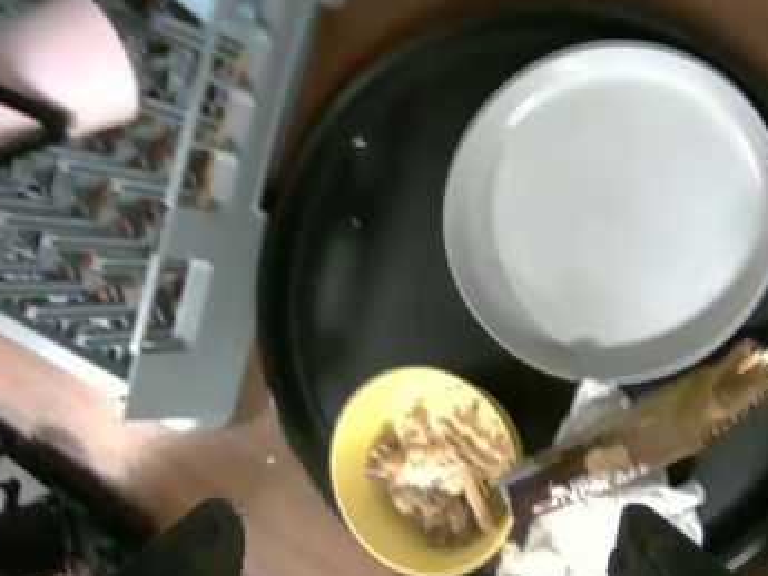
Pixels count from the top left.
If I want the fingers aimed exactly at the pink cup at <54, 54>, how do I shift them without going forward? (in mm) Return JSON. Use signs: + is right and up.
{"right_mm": -200, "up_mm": 18}
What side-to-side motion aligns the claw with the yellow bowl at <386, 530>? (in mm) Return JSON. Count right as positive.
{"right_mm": -23}
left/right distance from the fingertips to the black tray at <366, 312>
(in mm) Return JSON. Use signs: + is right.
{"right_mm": -39}
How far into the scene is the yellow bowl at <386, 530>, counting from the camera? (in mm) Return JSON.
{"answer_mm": 437}
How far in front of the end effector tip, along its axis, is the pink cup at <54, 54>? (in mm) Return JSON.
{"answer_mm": 328}
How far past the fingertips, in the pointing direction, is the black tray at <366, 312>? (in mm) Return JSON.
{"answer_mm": 360}
